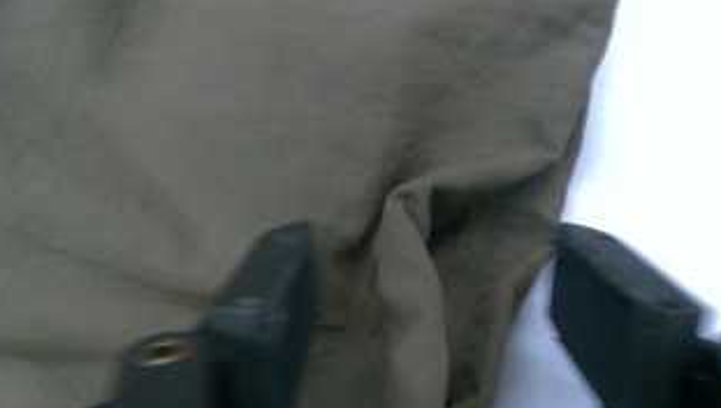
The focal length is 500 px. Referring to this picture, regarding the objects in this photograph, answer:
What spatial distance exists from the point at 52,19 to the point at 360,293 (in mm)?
123

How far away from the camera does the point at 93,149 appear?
13.5 cm

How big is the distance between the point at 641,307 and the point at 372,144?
2.68 inches

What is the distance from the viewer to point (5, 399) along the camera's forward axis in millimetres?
105

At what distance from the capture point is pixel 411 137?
0.386ft

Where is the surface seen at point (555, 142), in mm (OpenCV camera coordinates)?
(44, -14, 111)

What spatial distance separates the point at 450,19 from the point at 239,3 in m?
0.061

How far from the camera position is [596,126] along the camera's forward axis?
0.149m

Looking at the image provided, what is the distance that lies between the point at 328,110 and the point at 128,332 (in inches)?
2.66

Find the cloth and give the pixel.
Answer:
[411, 267]

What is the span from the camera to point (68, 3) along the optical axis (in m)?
0.155

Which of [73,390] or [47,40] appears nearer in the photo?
[73,390]

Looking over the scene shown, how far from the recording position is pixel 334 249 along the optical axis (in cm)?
11.2

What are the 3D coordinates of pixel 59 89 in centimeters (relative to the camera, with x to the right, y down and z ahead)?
(-8.2, -3.1, 14.3)

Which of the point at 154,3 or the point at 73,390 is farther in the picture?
the point at 154,3

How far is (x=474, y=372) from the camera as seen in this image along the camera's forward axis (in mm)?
98

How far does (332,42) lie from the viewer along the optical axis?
0.429ft
